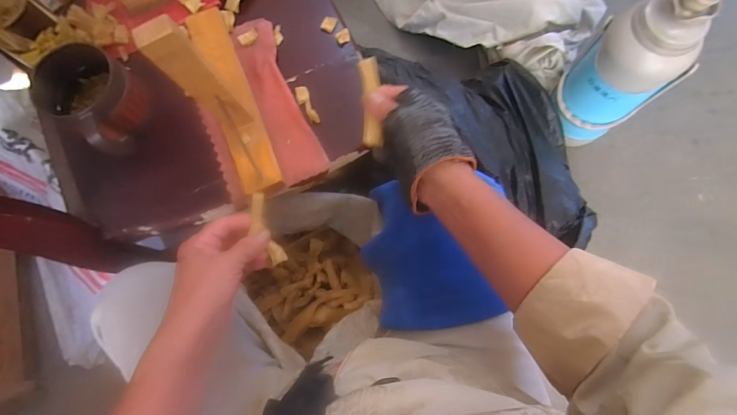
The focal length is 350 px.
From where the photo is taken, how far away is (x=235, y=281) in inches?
12.89

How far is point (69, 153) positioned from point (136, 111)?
0.115 metres

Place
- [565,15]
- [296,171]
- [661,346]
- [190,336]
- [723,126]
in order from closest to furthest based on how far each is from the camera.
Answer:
[661,346]
[190,336]
[296,171]
[565,15]
[723,126]

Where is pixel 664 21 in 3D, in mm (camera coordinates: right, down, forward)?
(462, -290, 550)

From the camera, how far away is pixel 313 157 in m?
0.432

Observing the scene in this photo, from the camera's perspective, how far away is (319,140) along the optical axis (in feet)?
1.450

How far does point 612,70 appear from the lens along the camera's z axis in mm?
647

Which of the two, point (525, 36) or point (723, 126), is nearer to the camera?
point (525, 36)

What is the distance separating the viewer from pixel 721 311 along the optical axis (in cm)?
86.7

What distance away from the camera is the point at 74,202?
17.90 inches

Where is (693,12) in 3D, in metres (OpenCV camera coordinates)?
(0.489, -0.293, 0.529)

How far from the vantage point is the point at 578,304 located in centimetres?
26.3

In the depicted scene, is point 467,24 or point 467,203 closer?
point 467,203

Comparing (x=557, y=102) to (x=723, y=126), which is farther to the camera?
(x=723, y=126)

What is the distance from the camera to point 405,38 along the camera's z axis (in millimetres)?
971

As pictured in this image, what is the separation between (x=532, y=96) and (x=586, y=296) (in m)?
0.618

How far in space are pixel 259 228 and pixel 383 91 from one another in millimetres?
185

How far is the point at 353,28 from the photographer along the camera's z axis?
3.209ft

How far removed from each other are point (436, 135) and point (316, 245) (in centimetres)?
38.7

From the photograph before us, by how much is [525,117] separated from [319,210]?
486mm

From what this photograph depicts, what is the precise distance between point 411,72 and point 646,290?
526 millimetres

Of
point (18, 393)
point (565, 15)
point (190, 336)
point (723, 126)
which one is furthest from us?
point (723, 126)

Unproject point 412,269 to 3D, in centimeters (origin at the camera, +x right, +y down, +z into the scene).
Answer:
(4.9, 6.9, 39.3)
